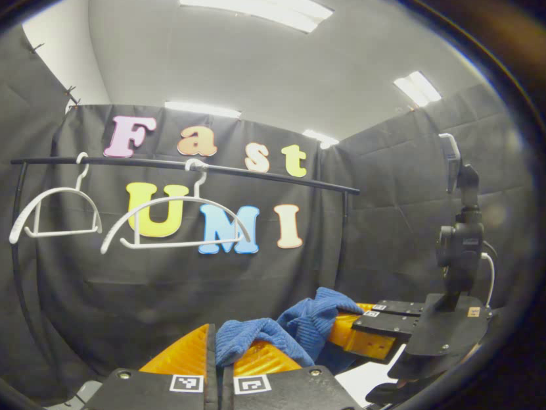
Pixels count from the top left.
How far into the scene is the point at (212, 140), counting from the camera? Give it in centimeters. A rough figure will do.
124 centimeters
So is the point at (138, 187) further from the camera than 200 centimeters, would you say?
no
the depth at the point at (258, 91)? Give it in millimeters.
2569 millimeters
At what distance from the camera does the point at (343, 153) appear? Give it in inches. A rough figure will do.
62 inches
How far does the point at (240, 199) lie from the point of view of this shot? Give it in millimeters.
1135 millimeters
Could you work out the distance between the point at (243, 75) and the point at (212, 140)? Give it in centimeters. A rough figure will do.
179 centimeters
